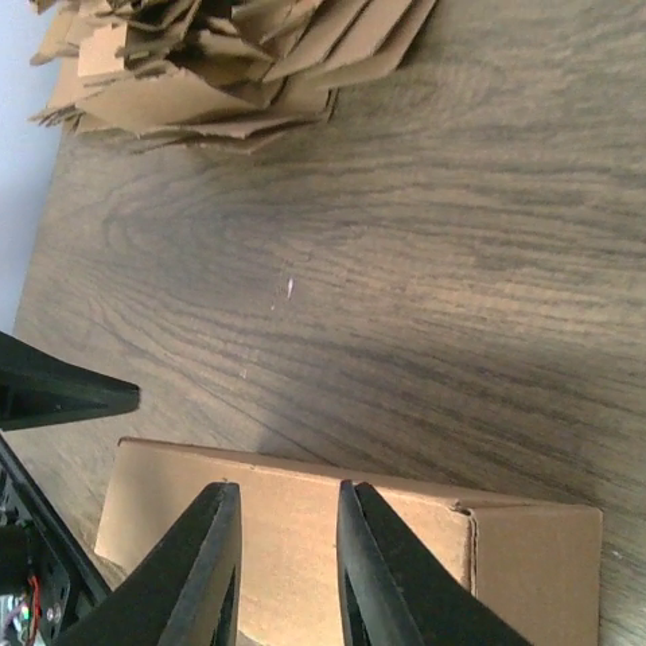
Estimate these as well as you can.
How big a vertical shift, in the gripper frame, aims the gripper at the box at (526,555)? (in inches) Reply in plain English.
1.8in down.

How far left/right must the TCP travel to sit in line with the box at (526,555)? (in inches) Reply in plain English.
2.6in to the right.

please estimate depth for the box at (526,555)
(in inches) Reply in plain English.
It's 5.6in away.

